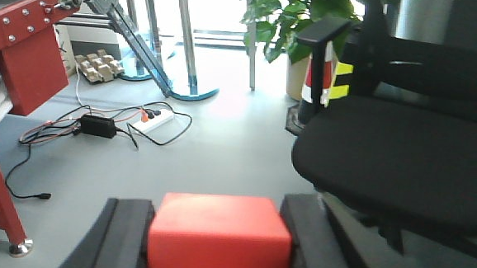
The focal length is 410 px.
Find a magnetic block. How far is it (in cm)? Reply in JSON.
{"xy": [219, 247], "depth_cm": 8.5}
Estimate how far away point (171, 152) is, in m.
1.799
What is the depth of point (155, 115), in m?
2.016
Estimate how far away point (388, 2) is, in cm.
117.9
